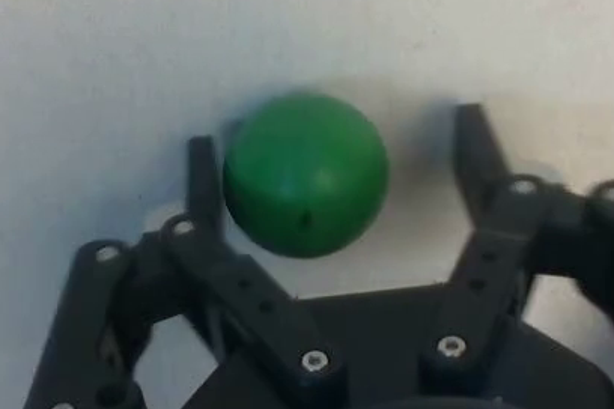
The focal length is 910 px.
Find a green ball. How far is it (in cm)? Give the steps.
Pixel: (307, 164)
Opposite edges: (247, 233), (363, 117)
Size in the image = sqrt((363 - 247)**2 + (233 - 117)**2) = 164 px
Physical size ~ 4.2 cm
Depth = focal length * physical size / size in the image = 910 * 4.2 / 164 = 23.3 cm
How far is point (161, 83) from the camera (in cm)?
24.9
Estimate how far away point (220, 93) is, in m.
0.25
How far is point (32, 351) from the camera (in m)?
0.32
